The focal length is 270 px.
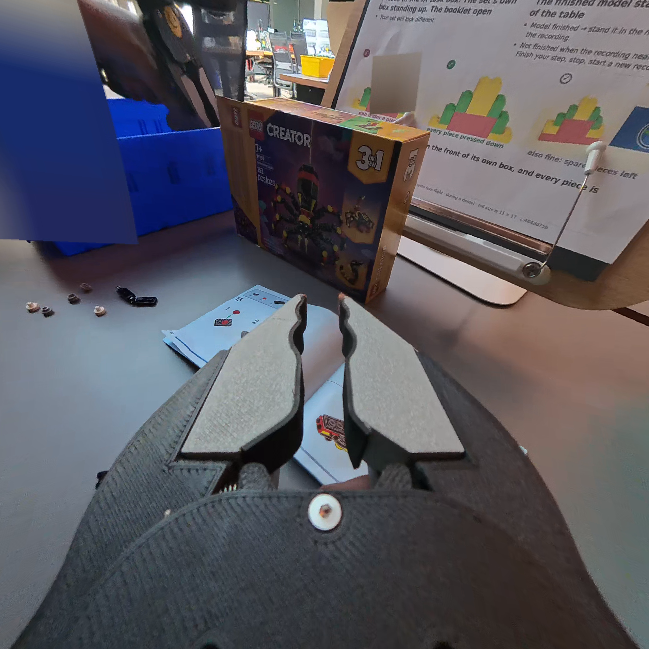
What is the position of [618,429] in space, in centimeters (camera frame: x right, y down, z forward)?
(21.2, 7.5, 19.9)

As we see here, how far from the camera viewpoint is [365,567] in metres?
0.043

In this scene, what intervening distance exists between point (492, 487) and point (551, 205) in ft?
0.791

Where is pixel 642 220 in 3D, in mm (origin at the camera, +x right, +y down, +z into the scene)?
(216, -71, 187)

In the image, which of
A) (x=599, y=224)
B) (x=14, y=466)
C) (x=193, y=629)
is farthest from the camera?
(x=599, y=224)

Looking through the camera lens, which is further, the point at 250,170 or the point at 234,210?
the point at 234,210

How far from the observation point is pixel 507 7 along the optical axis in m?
0.209

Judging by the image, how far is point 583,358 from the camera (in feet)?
0.805

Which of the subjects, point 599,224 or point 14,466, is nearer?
point 14,466

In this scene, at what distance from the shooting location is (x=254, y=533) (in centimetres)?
4.7

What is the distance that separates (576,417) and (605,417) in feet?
0.075

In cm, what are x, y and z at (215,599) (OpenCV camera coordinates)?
(-1.6, 4.0, 4.0)

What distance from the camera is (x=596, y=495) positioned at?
0.547 ft

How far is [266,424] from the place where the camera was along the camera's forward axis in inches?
2.75

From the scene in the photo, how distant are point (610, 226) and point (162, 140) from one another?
400mm

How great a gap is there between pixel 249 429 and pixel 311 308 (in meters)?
0.174

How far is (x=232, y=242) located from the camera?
33.9 centimetres

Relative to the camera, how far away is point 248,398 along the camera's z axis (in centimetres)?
7.7

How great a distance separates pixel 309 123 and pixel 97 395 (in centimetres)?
24.8

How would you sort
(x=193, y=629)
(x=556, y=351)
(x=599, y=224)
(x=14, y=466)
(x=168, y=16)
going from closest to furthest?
(x=193, y=629), (x=14, y=466), (x=599, y=224), (x=556, y=351), (x=168, y=16)

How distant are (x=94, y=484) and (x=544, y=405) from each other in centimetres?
30.0

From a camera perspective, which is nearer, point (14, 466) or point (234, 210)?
point (14, 466)

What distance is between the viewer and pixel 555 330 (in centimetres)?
26.9
